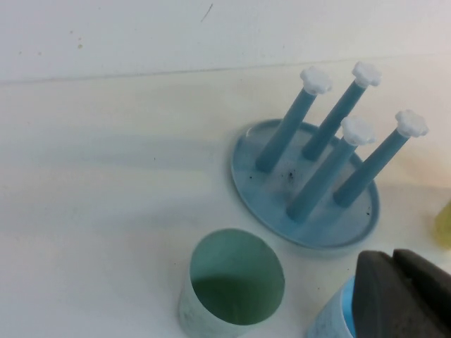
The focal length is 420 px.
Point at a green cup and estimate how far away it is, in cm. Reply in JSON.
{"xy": [234, 286], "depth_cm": 39.6}
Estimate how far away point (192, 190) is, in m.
0.481
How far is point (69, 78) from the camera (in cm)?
52.7
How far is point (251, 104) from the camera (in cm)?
61.5
